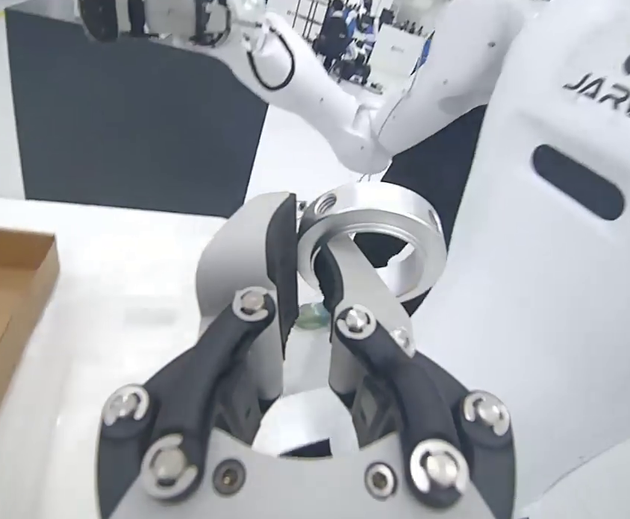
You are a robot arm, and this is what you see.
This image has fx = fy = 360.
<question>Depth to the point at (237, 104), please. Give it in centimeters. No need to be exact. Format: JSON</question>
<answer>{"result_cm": 112}</answer>
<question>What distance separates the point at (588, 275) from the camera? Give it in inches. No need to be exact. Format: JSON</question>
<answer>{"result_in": 9}</answer>
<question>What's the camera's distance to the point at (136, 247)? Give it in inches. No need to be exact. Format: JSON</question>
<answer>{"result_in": 23}</answer>
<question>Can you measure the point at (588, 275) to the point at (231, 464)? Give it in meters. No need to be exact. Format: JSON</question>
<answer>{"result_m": 0.24}</answer>
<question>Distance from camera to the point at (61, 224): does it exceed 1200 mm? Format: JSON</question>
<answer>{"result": false}</answer>
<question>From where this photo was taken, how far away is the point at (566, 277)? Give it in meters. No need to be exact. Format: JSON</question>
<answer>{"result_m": 0.24}</answer>
